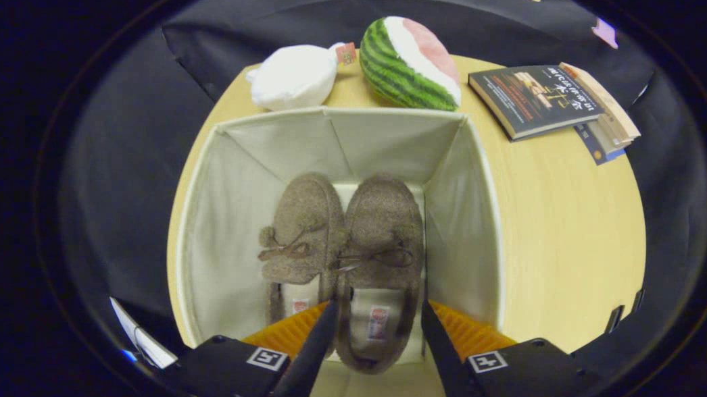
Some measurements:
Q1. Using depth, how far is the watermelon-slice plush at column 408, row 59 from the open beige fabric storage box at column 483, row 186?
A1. about 0.240 meters

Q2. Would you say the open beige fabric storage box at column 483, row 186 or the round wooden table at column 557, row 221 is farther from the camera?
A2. the round wooden table

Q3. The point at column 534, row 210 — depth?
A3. about 0.243 meters

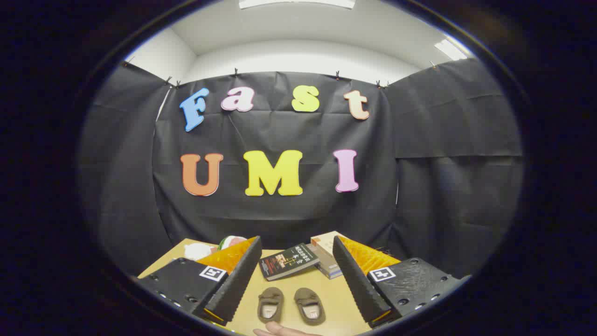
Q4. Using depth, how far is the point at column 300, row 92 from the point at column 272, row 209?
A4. about 0.962 meters

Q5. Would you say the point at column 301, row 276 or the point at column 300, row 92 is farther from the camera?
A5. the point at column 300, row 92

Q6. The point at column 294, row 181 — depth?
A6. about 0.914 meters

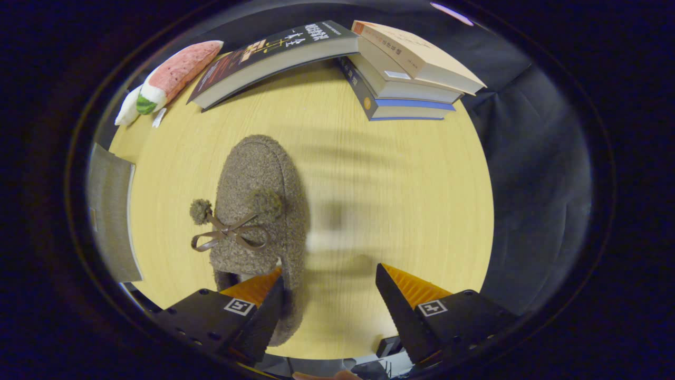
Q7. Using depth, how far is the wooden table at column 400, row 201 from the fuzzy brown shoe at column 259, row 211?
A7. about 0.159 meters

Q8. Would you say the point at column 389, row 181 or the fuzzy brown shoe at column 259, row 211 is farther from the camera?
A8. the point at column 389, row 181

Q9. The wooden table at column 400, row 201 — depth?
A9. about 0.200 meters

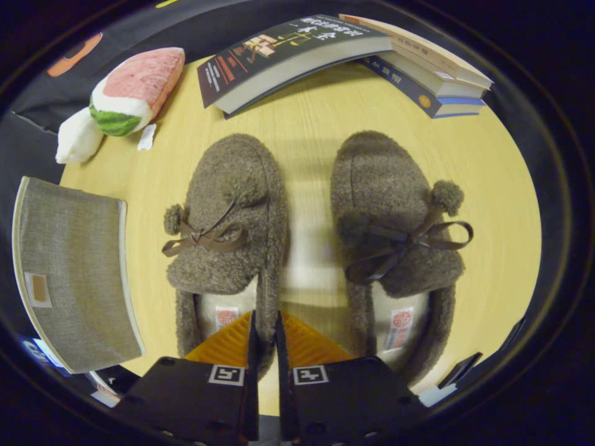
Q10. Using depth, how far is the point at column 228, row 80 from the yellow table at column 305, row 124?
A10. about 0.117 meters

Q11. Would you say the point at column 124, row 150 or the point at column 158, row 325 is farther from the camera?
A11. the point at column 124, row 150

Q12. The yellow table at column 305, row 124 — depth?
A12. about 0.201 meters

